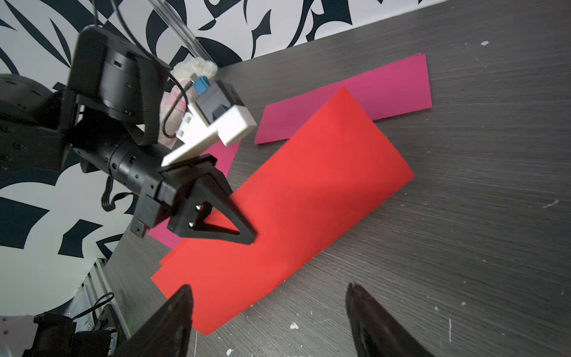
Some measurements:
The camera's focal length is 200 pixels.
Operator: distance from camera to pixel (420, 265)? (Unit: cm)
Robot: 20.5 centimeters.
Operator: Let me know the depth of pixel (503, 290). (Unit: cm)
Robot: 17.0 centimeters.
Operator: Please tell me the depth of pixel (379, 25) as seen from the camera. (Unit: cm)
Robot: 38.2 centimeters.
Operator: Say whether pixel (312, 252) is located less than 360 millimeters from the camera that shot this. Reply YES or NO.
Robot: YES.
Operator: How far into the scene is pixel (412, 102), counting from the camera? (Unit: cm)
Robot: 27.7 centimeters.
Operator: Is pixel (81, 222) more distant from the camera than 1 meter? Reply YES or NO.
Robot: NO.
